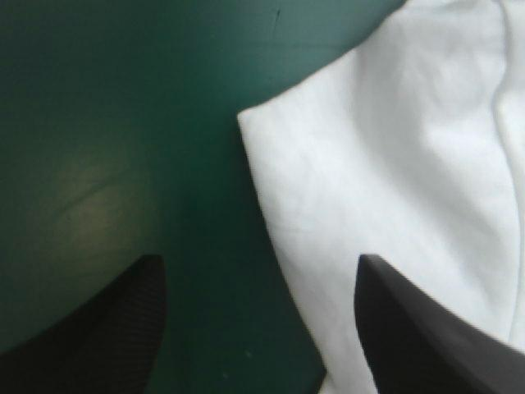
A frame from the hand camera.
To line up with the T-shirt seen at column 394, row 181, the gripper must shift right.
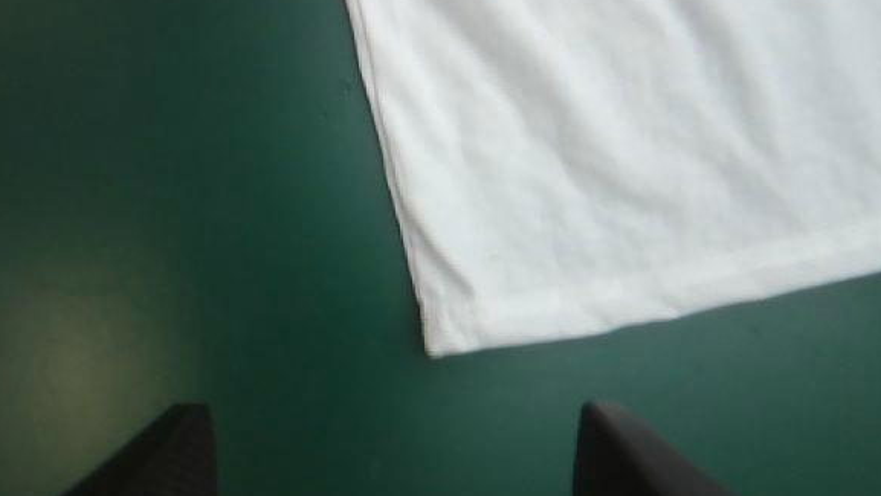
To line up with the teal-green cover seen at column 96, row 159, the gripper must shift left.
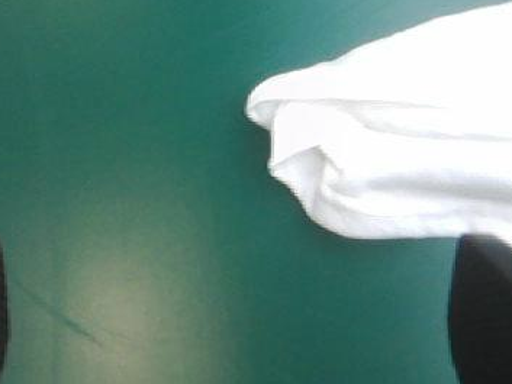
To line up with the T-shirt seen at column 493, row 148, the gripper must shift right.
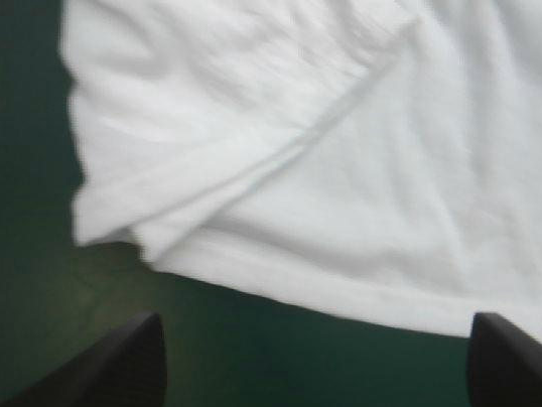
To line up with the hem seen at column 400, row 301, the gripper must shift right.
